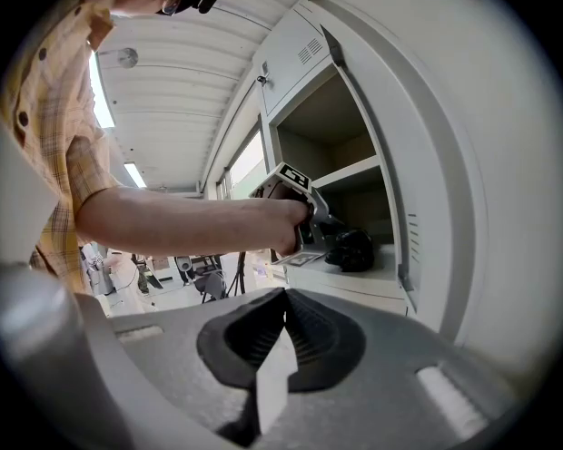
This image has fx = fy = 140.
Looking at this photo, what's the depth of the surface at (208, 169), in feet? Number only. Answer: 10.2
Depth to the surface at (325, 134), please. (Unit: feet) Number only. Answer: 1.6
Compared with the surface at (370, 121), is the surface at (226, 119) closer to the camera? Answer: no
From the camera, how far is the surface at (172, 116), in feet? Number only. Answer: 4.7
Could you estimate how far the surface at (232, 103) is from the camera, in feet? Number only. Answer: 4.6
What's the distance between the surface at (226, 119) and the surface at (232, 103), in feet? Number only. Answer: 1.0
